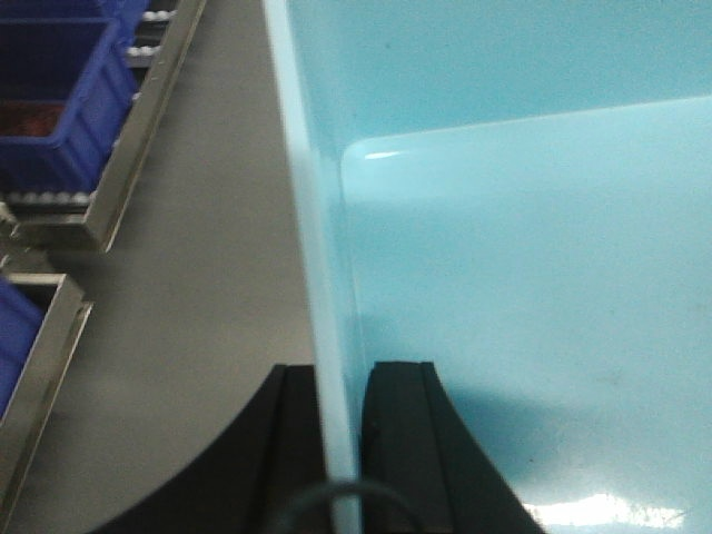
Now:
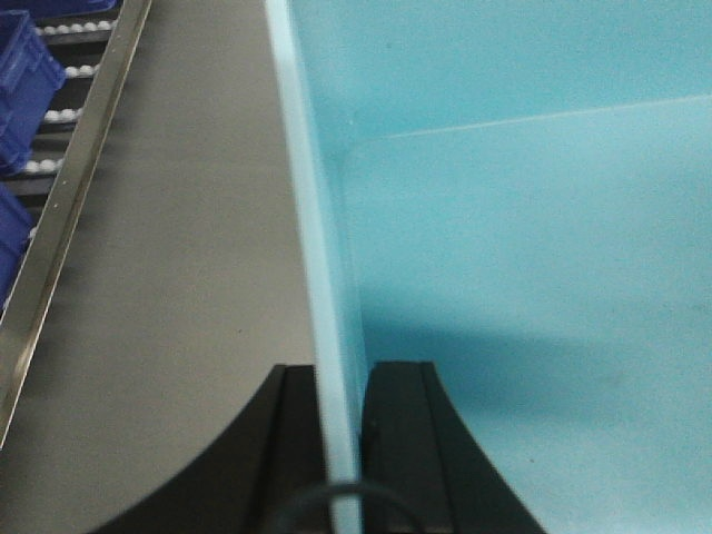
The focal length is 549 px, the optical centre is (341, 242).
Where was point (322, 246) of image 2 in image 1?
[323, 254]
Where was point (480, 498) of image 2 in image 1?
on the gripper
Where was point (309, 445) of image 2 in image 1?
on the gripper
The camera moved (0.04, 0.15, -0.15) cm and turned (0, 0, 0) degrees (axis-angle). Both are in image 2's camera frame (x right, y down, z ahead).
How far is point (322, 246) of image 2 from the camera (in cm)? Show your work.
Same point in image 1: (323, 254)
Lens distortion: small
With the camera's turn undone = (323, 254) rotated by (0, 0, 0) degrees = (323, 254)
Parallax in y = 254 - 246 = 8 px, too small to triangulate
Depth: about 9.7 cm
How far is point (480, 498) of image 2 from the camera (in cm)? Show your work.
Same point in image 1: it moves with the camera, so can't triangulate
Depth: about 7.1 cm
